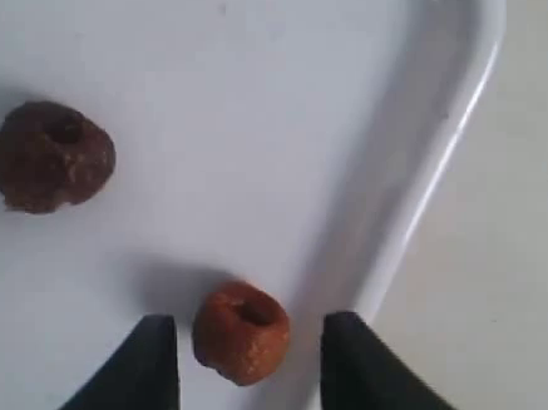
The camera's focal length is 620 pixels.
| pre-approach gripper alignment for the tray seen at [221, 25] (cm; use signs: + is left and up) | [+0.7, +5.8] |
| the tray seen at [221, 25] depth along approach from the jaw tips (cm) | 5.6 |
